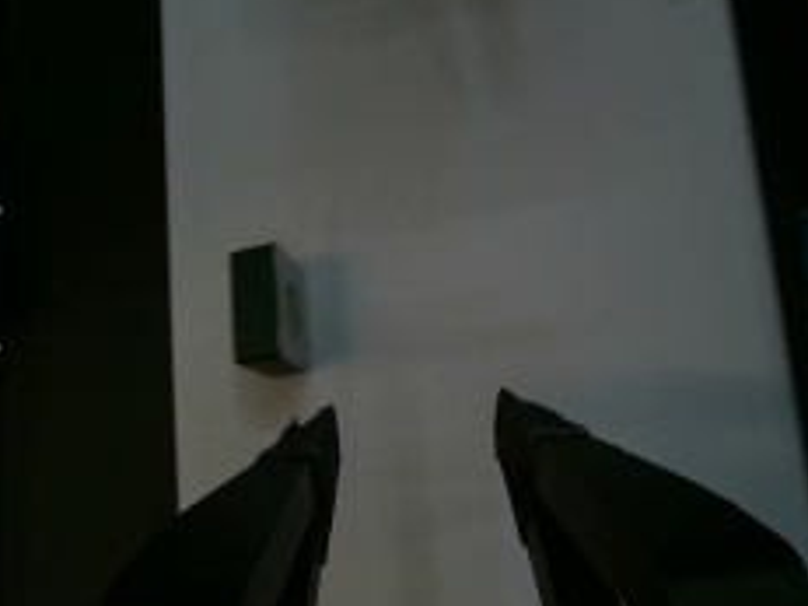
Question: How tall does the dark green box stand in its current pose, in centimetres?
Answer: It's 3.6 cm tall.

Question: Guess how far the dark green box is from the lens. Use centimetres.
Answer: 22.5 cm or so.

